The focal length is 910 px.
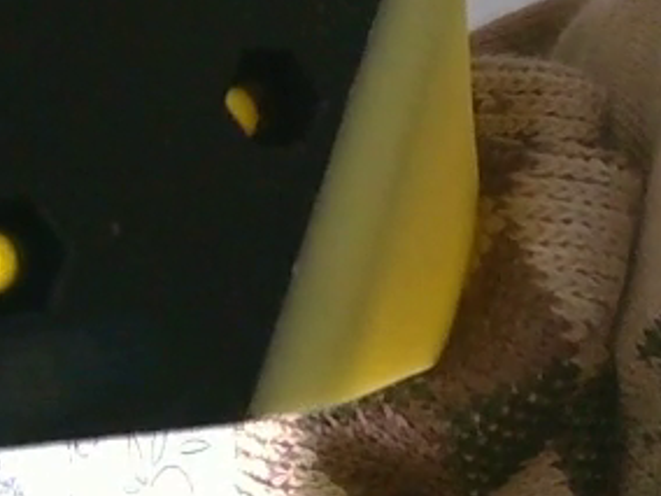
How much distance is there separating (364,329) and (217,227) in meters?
0.01

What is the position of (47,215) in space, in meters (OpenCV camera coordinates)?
(-0.014, -0.002, 0.046)

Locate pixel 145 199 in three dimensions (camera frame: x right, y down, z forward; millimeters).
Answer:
(-10, -3, 49)

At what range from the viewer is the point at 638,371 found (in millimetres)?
83

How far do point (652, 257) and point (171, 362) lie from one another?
0.05 m

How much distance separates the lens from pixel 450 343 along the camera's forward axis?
0.283ft

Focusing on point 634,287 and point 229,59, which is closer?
point 229,59

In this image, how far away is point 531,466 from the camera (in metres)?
0.09

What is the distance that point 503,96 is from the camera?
0.09 m

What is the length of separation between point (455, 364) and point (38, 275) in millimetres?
48

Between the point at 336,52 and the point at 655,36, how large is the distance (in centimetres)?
5.0

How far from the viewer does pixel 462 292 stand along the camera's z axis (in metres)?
0.09

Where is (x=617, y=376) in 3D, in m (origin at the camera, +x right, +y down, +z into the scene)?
(0.028, 0.012, 0.086)

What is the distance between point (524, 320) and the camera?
0.09m

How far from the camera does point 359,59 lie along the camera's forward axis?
0.06 meters

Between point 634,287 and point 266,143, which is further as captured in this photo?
point 634,287

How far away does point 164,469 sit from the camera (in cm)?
15.0

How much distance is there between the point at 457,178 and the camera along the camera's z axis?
7.5 centimetres

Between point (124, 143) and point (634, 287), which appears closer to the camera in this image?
point (124, 143)
